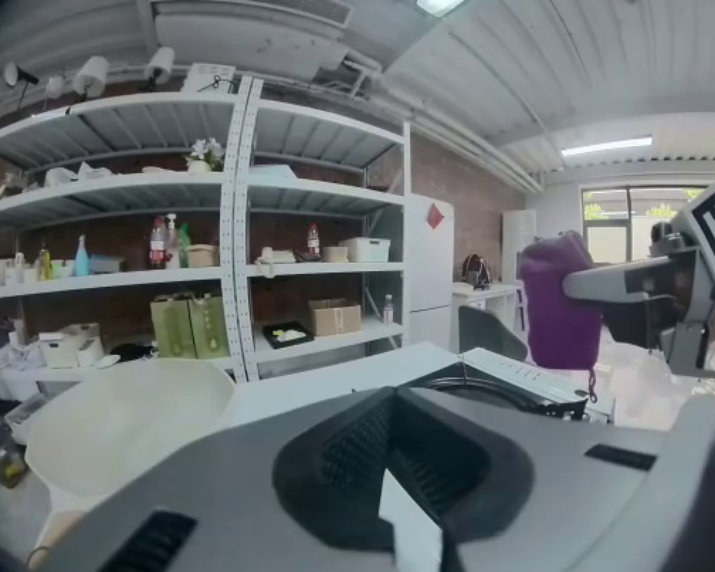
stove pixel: (x=521, y=381)
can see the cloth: Y.
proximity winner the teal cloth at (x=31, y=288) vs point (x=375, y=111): Can't see any teal cloth.
